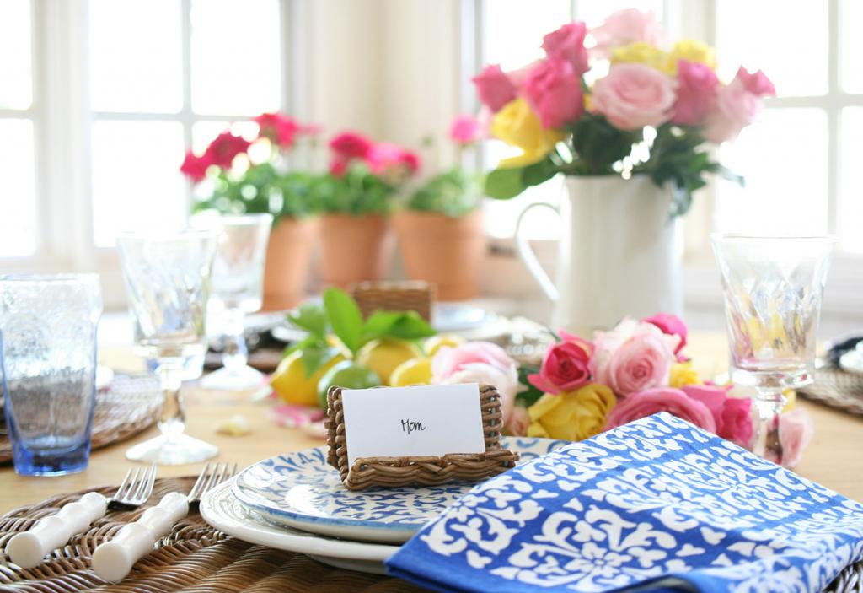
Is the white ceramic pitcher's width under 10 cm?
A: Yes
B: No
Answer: B
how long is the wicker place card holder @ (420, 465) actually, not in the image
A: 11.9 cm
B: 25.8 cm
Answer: A
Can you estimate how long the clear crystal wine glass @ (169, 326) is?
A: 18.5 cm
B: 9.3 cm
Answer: A
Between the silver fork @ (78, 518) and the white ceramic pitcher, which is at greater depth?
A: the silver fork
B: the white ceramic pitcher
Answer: B
